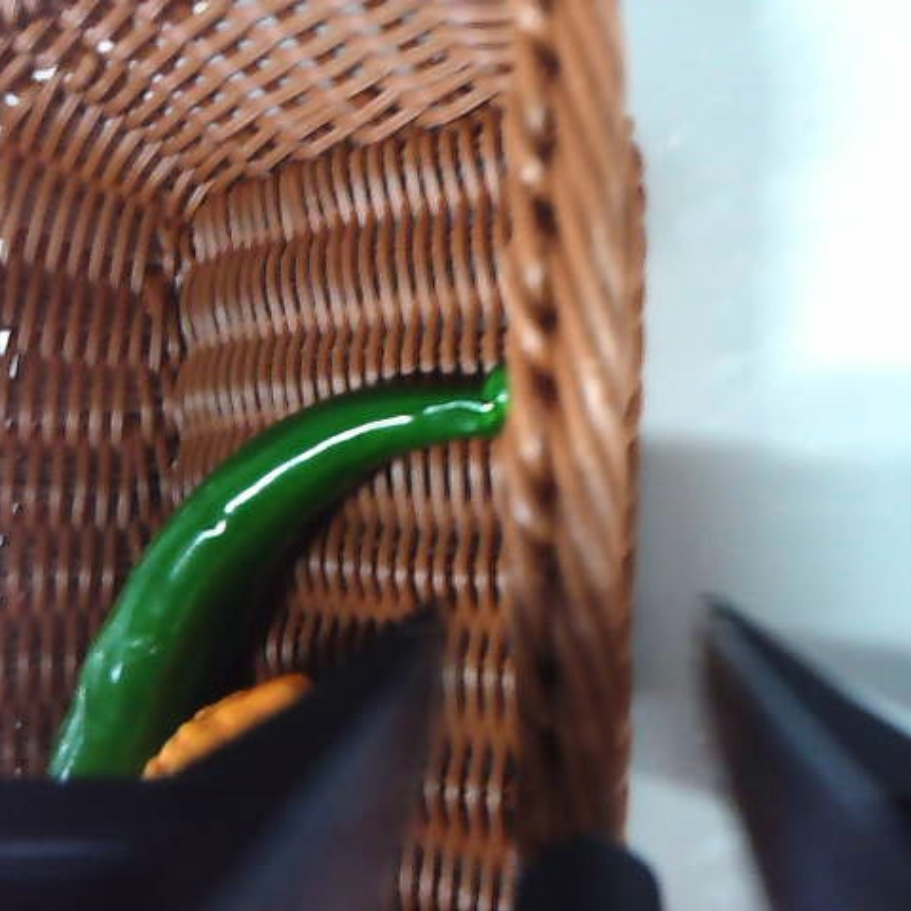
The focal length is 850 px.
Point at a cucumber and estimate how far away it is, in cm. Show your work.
Location: (238, 551)
Edges: (56, 735), (426, 385)
Size in pixels = sqrt((426 - 56)^2 + (735 - 385)^2) = 509 px
Actual size ≈ 11.2 cm
Distance = focal length * actual size / size in pixels = 850 * 11.2 / 509 = 18.7 cm
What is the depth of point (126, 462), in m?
0.228
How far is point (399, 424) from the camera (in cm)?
17.1
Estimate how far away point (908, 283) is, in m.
0.148
